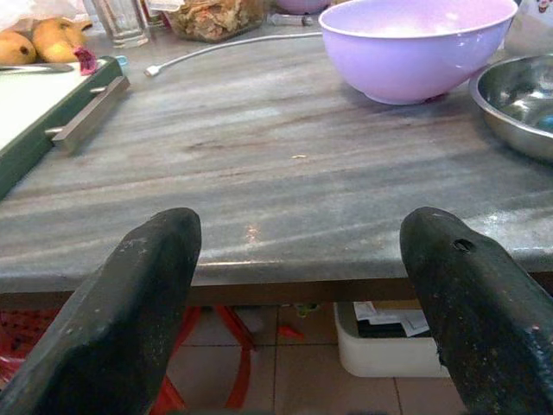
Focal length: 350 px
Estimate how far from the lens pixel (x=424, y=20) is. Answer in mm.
332 mm.

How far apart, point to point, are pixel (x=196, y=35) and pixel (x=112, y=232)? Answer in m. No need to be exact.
0.42 m.

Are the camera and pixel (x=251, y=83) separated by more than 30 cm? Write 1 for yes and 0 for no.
1

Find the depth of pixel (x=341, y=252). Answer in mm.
181 mm.

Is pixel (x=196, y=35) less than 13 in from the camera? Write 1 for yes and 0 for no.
0

